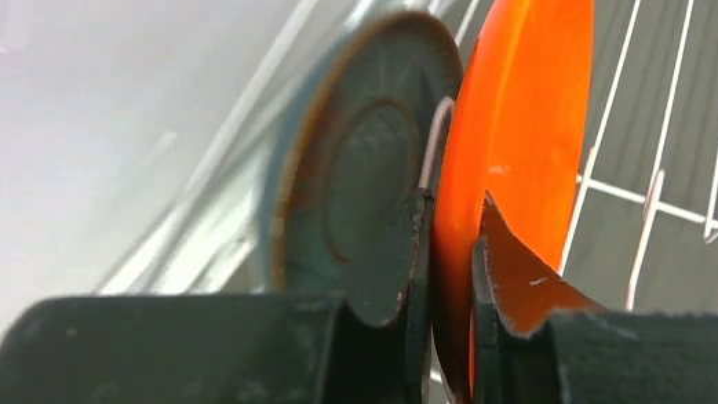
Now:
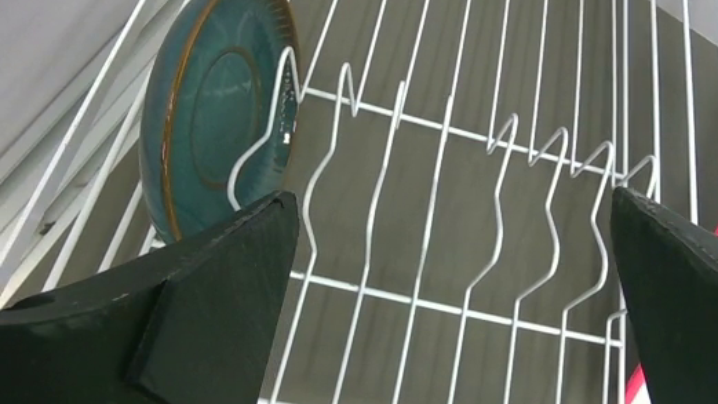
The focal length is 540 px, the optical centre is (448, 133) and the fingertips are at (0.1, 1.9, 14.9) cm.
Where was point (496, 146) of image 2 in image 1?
out of view
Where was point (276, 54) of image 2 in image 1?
[435, 105]
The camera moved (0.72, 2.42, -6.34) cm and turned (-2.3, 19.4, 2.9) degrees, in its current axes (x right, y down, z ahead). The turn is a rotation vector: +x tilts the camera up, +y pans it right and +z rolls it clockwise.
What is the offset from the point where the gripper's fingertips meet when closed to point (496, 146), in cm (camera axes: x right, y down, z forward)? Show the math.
Match in image 1: out of view, so can't triangulate
Estimated depth ≈ 37.2 cm
Right of the camera = (x - centre x) * depth / focal length = (496 - 448) * 37.2 / 540 = 3.3 cm
Down from the camera = (y - centre y) * depth / focal length = (146 - 133) * 37.2 / 540 = 0.9 cm
Offset = (right, down, depth) - fingertips = (3.3, 0.9, 37.2) - (0.1, 1.9, 14.9) = (3.2, -1.0, 22.3) cm
Would the fingertips close on that exact spot? no
